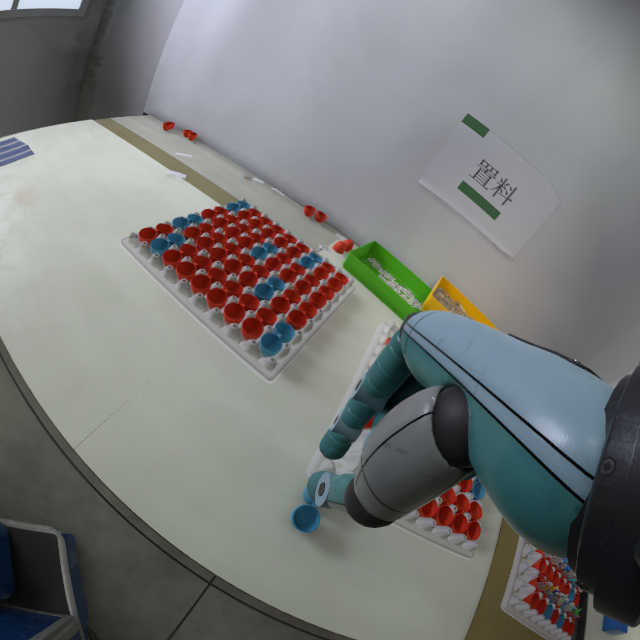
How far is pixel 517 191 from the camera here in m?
0.549

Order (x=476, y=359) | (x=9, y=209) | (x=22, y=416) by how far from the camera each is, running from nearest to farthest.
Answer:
1. (x=476, y=359)
2. (x=9, y=209)
3. (x=22, y=416)

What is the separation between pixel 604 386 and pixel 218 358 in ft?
1.221

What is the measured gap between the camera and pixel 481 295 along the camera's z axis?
0.706 metres

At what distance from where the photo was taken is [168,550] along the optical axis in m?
0.657

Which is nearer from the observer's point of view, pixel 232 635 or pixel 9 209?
pixel 9 209

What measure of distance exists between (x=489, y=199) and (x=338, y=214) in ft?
1.266

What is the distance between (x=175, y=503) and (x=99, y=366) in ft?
0.555

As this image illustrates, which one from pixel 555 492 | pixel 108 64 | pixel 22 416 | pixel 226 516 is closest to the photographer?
pixel 555 492

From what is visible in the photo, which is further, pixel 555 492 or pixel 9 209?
pixel 9 209

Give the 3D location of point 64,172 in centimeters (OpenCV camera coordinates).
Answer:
(-54.3, -31.3, 43.0)

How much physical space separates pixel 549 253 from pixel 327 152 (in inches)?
23.91

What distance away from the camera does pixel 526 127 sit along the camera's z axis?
467 millimetres

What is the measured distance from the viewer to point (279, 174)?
0.774m

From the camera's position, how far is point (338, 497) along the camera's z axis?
12.3cm

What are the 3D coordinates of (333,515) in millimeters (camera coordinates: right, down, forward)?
(15, 219, 293)

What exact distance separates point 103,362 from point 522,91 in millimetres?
892

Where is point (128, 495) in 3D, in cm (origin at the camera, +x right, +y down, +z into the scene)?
(-17.7, 16.3, 21.0)

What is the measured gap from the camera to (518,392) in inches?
2.38

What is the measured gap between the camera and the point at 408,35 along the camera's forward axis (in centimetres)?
46.0

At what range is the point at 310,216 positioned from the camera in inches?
29.82

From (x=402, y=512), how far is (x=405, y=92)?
762 mm

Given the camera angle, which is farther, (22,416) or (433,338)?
(22,416)
